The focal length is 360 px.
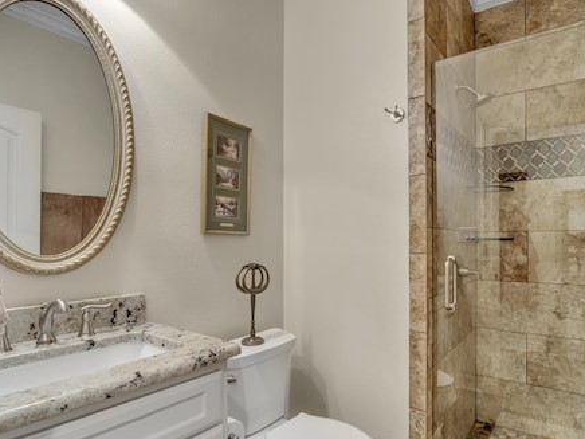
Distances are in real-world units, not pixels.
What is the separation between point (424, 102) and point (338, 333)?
3.87 feet

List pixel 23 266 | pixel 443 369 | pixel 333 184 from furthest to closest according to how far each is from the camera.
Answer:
pixel 333 184, pixel 443 369, pixel 23 266

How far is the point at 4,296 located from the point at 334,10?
1.86 m

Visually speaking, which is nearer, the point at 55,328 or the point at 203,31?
the point at 55,328

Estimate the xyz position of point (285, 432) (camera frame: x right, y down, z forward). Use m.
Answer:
(-0.02, 0.86, 1.41)

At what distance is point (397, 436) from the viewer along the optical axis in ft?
5.01

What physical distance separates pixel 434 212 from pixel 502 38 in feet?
4.88

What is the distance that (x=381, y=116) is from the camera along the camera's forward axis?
1.71 meters

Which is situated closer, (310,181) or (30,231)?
(30,231)

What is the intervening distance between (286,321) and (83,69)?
4.76 feet

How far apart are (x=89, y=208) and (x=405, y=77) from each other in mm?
1393

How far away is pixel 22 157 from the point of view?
129 centimetres

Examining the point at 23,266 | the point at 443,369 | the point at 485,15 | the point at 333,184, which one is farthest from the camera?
the point at 485,15

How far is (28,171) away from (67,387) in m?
0.77

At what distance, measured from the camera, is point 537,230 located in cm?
184

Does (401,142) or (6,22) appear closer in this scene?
(6,22)

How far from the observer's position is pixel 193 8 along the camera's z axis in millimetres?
1753

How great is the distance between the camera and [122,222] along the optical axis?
147 cm

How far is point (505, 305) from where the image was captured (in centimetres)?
191

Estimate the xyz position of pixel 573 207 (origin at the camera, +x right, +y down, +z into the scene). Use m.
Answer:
(1.50, -0.07, 1.74)

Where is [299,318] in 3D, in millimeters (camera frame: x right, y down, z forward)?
(53, 558, 1987)

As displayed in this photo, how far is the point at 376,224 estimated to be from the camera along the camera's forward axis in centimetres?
170

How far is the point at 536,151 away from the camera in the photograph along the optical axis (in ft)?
6.08
